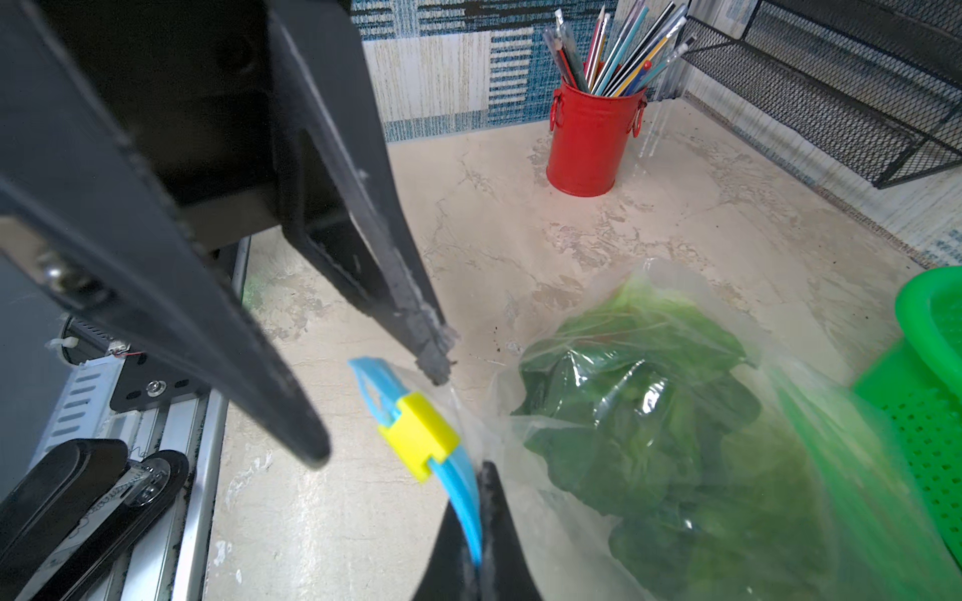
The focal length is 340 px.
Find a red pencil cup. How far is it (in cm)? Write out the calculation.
Location: (592, 121)
Edge pixels: (588, 196), (599, 96)
Span in pixels = √((599 - 588)² + (196 - 96)²) = 101 px
Real span ≈ 11.1 cm
Distance = focal length · real span / span in pixels = 340 · 11.1 / 101 = 37.4 cm
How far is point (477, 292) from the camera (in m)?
0.349
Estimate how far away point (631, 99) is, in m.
0.355
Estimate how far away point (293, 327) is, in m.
0.325
